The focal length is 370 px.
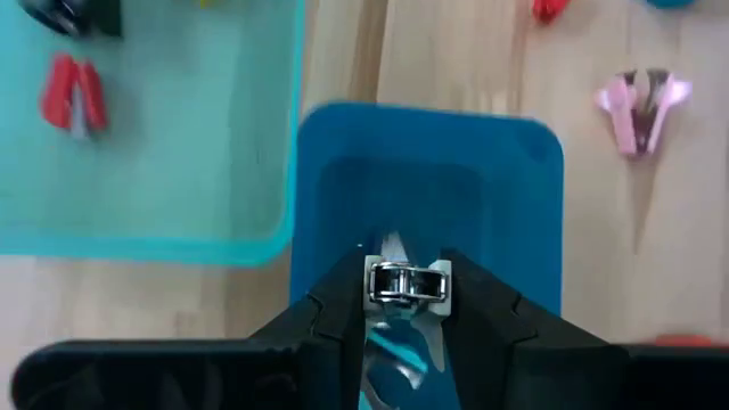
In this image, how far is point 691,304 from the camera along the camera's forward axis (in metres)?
0.264

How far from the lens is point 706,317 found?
0.871 ft

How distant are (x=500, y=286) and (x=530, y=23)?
0.245 meters

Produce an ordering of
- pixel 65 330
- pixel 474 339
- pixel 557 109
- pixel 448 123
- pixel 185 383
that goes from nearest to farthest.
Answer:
1. pixel 185 383
2. pixel 474 339
3. pixel 448 123
4. pixel 65 330
5. pixel 557 109

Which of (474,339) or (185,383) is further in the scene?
(474,339)

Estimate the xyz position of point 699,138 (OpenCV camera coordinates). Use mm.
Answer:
(249, -53, 272)

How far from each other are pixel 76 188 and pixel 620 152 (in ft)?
1.147

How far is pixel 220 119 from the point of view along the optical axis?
221mm

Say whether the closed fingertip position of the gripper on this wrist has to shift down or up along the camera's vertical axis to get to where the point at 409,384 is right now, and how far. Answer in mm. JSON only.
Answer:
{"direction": "down", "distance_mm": 84}

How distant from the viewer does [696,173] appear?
270 mm

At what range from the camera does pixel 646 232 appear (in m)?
0.261

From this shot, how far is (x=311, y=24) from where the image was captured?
0.233m

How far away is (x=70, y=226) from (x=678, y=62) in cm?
42.3

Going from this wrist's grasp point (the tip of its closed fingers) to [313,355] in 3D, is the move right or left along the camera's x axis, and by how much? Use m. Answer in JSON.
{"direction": "left", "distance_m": 0.016}

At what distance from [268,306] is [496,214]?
0.152 metres

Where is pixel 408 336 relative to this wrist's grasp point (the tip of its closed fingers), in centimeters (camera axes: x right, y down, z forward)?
(1.3, 5.3, 9.8)

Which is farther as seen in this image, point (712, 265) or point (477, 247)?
point (712, 265)

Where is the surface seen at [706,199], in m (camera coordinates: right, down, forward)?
(0.252, -0.007, 0.271)

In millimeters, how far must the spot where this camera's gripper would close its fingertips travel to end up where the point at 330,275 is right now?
30

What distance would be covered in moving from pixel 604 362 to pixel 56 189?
0.857ft

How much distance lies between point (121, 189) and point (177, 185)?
31 mm

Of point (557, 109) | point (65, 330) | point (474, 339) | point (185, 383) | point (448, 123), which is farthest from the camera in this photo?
point (557, 109)

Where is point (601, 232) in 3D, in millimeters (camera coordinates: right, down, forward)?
(165, 17, 256)

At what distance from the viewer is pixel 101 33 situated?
21.1 cm

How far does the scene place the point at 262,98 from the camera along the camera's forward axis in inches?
8.87

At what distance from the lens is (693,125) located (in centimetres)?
27.2

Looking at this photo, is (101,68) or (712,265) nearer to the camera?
(101,68)
